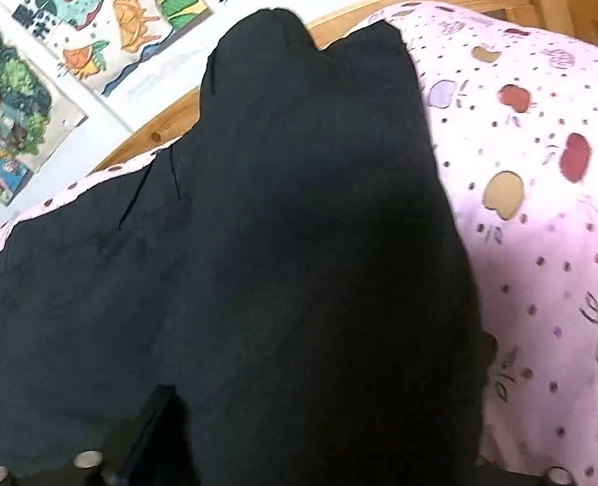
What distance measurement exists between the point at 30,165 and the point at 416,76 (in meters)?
0.83

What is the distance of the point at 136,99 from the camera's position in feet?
1.69

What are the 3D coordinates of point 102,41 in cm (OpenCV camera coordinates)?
(-30.2, -34.6, 42.5)

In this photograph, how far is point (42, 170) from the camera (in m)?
0.63

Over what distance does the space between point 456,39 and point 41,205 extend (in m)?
0.50

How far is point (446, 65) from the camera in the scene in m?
0.14

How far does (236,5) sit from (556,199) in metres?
0.48

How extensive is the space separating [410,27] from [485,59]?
8.9 centimetres

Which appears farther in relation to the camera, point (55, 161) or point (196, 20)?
point (55, 161)

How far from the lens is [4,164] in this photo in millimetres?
610

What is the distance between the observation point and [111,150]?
59.7cm

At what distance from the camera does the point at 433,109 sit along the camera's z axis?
0.437 feet

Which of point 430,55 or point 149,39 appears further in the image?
point 149,39

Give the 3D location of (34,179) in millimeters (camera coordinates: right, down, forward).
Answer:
(-629, -187, 650)

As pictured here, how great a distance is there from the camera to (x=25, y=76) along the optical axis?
1.477ft

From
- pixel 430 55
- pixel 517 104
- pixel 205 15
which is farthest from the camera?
pixel 205 15

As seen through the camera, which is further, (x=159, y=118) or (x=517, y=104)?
(x=159, y=118)

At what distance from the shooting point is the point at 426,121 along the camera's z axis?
128mm

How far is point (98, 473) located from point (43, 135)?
2.485 feet

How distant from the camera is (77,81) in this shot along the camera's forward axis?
0.48 metres

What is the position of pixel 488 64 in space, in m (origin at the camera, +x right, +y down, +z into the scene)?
(0.087, -0.086, 0.127)

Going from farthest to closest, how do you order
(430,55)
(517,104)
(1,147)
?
(1,147) → (430,55) → (517,104)

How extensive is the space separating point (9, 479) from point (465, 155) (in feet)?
0.55
